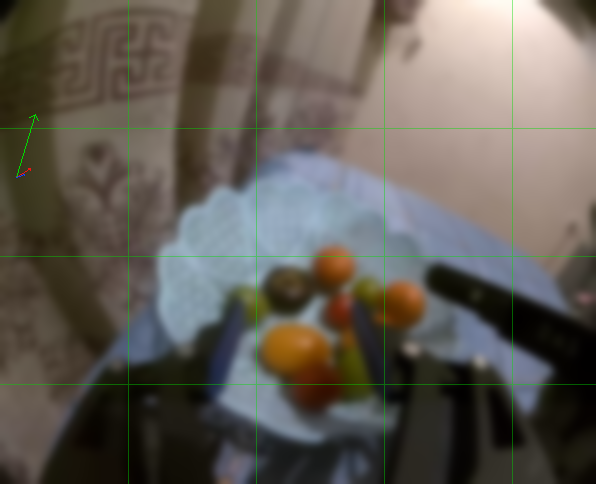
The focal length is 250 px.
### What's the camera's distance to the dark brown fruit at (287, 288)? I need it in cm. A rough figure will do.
18 centimetres

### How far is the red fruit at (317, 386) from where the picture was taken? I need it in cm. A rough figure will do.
11 centimetres

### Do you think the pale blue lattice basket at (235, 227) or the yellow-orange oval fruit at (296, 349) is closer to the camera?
The yellow-orange oval fruit

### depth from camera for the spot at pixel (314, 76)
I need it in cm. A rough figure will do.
46 centimetres

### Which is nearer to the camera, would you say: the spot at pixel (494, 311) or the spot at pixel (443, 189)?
The spot at pixel (494, 311)

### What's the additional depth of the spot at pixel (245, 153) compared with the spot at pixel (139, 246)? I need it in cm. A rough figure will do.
23 centimetres

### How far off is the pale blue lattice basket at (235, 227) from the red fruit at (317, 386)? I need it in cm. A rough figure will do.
15 centimetres

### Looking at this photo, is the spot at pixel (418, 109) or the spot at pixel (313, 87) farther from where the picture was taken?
The spot at pixel (418, 109)

